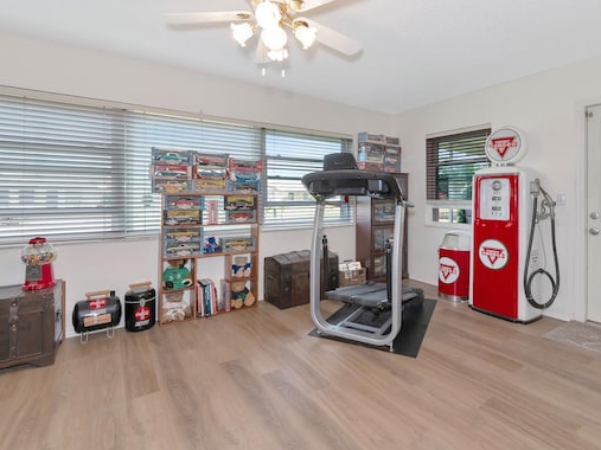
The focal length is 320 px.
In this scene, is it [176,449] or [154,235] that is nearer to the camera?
[176,449]

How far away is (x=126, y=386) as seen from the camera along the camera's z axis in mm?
2251

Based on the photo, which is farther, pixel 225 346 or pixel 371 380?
pixel 225 346

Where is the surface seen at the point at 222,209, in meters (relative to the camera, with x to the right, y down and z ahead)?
(-0.90, -0.19, 3.76)

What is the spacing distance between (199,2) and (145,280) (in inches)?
102

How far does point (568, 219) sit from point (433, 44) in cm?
227

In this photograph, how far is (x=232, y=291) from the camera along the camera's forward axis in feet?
12.2

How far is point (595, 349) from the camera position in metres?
2.53

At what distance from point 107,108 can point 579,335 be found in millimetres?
4961

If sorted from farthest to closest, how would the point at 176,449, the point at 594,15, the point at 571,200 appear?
the point at 571,200
the point at 594,15
the point at 176,449

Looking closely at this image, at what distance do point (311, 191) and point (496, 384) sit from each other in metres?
2.00

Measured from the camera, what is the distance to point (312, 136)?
442cm

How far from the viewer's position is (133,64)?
323cm

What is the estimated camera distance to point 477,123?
12.7 ft

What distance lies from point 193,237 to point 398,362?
91.2 inches

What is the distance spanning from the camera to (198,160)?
3380mm

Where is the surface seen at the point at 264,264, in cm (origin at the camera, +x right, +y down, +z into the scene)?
(-43, 49, 400)

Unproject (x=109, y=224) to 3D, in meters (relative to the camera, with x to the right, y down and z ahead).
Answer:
(-1.88, -0.01, 3.27)

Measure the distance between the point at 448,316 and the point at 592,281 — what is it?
147 cm

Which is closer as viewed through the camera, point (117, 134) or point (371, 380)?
point (371, 380)

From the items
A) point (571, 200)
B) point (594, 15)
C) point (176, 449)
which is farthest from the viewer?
point (571, 200)

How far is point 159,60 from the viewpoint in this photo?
327cm

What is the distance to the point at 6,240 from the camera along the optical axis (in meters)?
2.88
